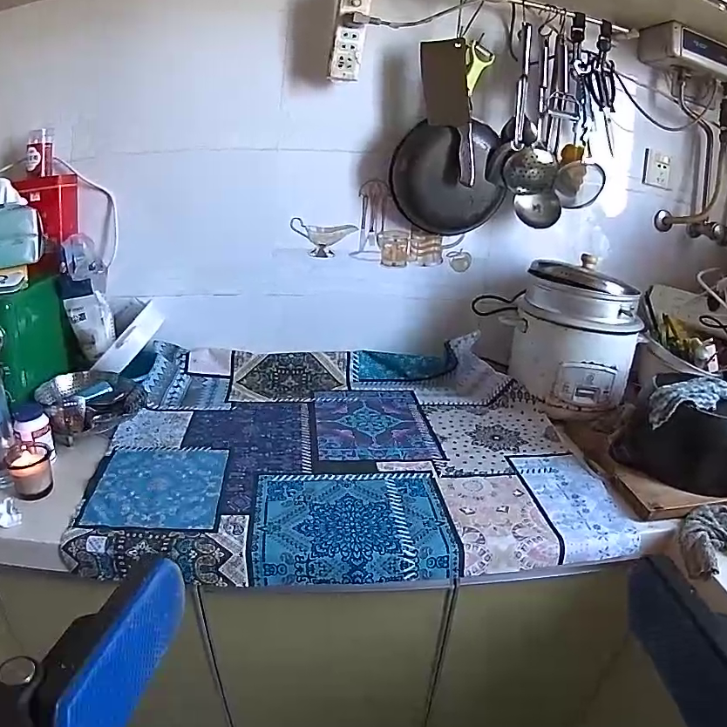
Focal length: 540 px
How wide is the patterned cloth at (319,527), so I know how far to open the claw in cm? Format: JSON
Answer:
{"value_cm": 24.6}
